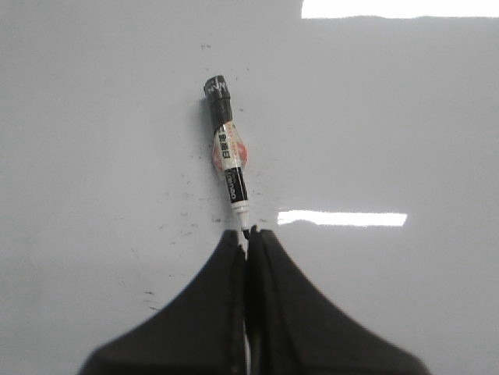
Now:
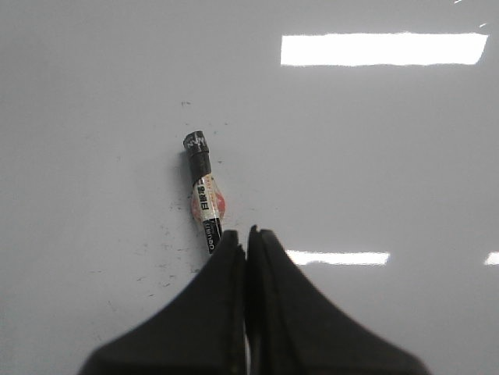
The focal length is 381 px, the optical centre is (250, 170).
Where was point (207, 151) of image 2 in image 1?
[228, 97]
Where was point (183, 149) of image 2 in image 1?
[204, 96]
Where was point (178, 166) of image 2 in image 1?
[198, 113]
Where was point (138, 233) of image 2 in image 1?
[158, 182]
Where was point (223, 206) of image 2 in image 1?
[245, 156]
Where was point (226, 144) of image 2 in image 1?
[248, 90]
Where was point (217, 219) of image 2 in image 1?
[239, 169]
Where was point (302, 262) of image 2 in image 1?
[326, 214]
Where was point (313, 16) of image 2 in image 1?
out of view
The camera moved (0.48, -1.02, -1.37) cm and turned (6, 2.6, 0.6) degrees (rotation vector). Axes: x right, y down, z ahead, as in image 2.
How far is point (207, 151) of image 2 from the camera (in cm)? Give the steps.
Match in image 1: (228, 97)
Lens distortion: small
Corrected for the turn = (228, 97) rotated by (-6, -2.6, -0.6) degrees = (210, 138)
Shift in y = 138 - 151 = -13 px
Pixels from centre = 138 - 170 = -32 px
Depth = (focal length * move down - pixels from centre * move ahead) / shift = (381 * (-1.02) - (-32) * (-1.37)) / (-13) = (-388.62 - 43.84) / (-13) = -432.46 / (-13) = 33.3 cm
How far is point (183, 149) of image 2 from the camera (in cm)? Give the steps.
Match in image 1: (204, 96)
Lens distortion: small
Corrected for the turn = (204, 96) rotated by (-6, -2.6, -0.6) degrees = (187, 137)
Shift in y = 137 - 149 = -12 px
Pixels from centre = 137 - 170 = -33 px
Depth = (focal length * move down - pixels from centre * move ahead) / shift = (381 * (-1.02) - (-33) * (-1.37)) / (-12) = (-388.62 - 45.21) / (-12) = -433.83 / (-12) = 36.2 cm
